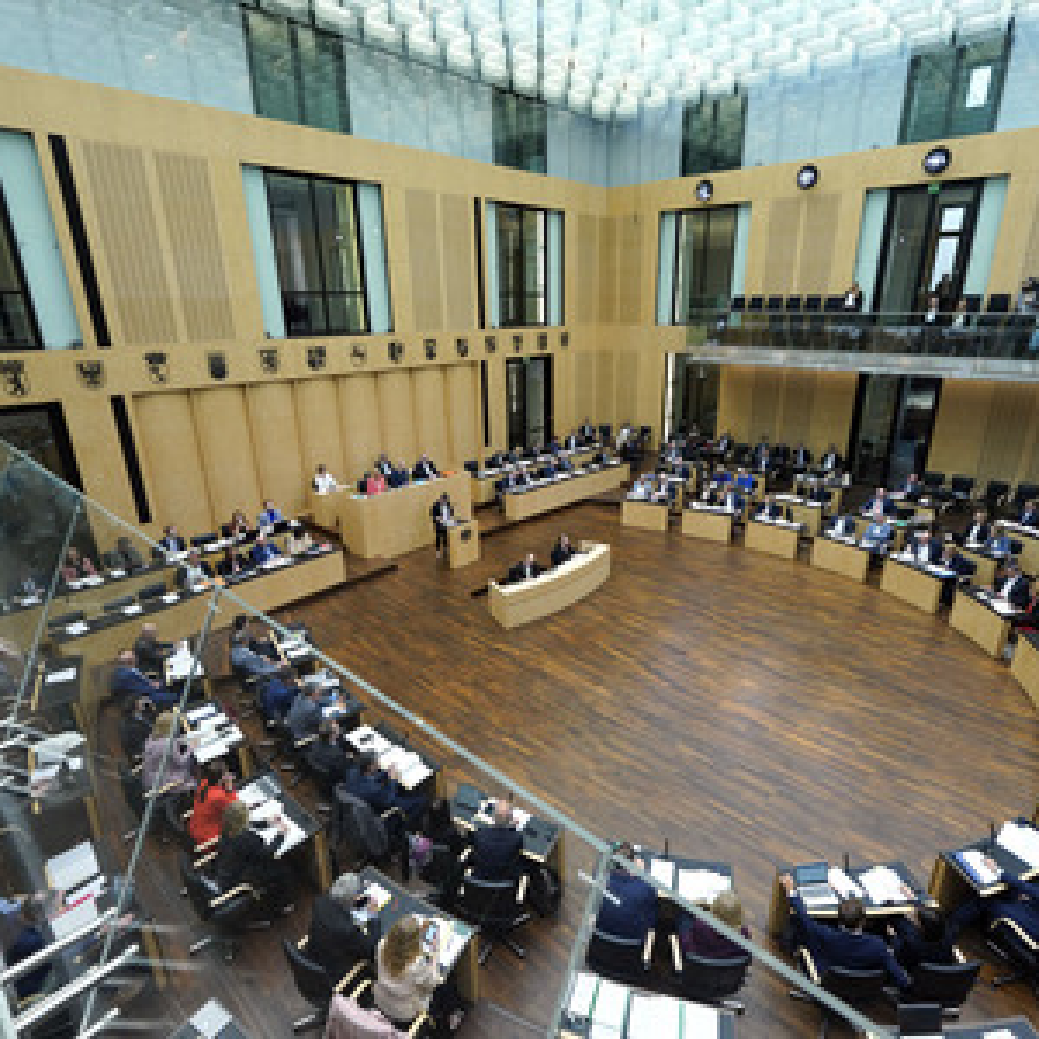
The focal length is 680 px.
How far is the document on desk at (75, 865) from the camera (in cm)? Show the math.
Endpoints: (47, 880), (96, 855)
True size ≈ 33.3 cm
Size in pixels = √((96 − 47)² + (880 − 855)²) = 55 px
Depth = focal length × true size ÷ size in pixels = 680 × 33.3 ÷ 55 = 411.7 cm
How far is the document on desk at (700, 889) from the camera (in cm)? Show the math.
Endpoints: (677, 882), (731, 888)
True size ≈ 38.8 cm
Size in pixels = √((731 − 677)² + (888 − 882)²) = 54 px
Depth = focal length × true size ÷ size in pixels = 680 × 38.8 ÷ 54 = 488.6 cm
